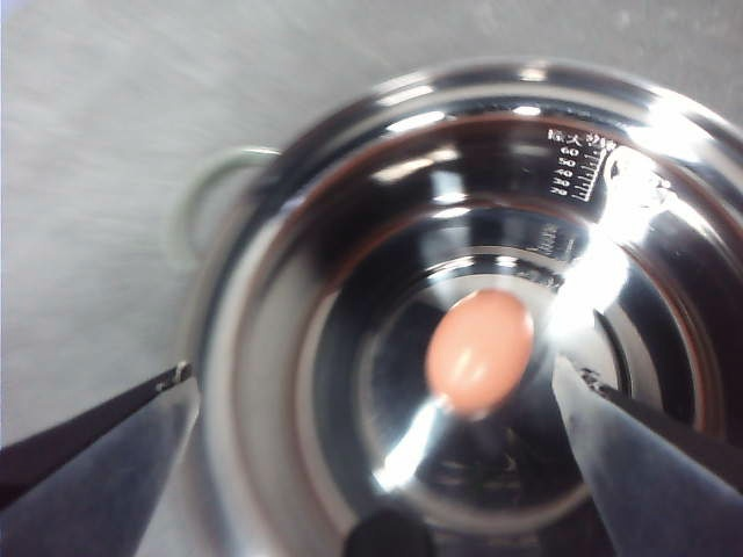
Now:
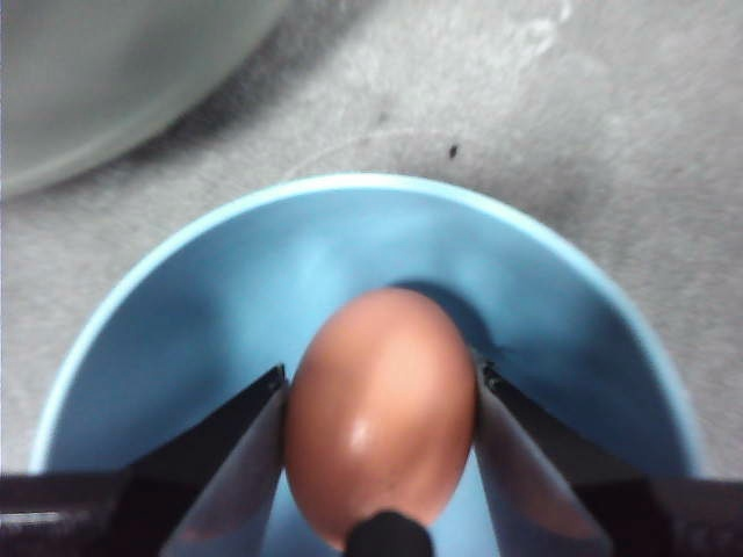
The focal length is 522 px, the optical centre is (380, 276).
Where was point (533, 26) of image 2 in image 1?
out of view
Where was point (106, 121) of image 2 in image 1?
out of view
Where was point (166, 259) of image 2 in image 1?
out of view
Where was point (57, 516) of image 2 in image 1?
on the gripper
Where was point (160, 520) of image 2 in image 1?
on the gripper
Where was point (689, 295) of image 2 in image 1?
out of view
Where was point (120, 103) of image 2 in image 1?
out of view
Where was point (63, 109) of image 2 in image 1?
out of view
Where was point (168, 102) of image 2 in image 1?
out of view
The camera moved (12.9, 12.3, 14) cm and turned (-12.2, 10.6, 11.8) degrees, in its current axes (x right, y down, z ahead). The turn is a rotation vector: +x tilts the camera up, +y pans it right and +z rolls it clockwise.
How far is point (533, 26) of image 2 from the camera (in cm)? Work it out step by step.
Same point in image 1: out of view, so can't triangulate
Depth by eye ≈ 16.5 cm
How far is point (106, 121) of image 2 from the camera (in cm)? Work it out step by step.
Same point in image 1: out of view, so can't triangulate
Depth by eye ≈ 12.4 cm
